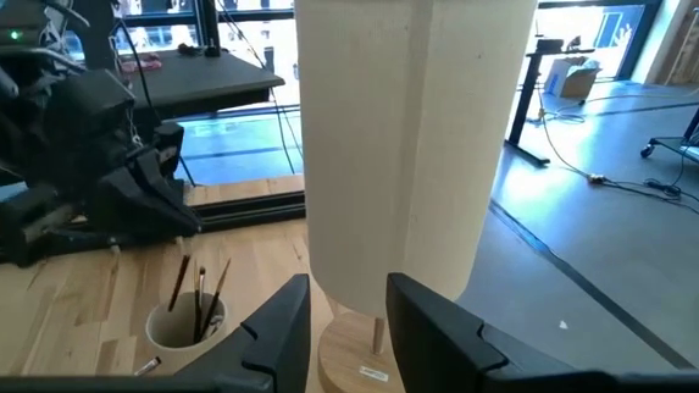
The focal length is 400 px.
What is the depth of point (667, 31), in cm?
404.7
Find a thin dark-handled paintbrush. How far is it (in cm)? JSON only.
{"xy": [210, 313], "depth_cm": 43.7}
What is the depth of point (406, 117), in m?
0.230
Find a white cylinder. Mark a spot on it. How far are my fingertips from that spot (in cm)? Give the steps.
Where the fingertips would meet: pixel (355, 287), depth ≈ 10.9 cm
White cylinder: pixel (411, 61), depth ≈ 21.1 cm
Ahead = object depth − fingertip depth = 21.1 − 10.9 = 10.2 cm
Right of the fingertips ≈ 4.0 cm
Down from the fingertips ≈ -10.4 cm
Total distance = √(ahead² + right² + down²) = √(10.2² + 4.0² + (-10.4)²) = 15.1 cm
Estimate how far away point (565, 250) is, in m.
2.033
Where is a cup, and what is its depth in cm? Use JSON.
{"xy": [170, 324], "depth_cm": 43.7}
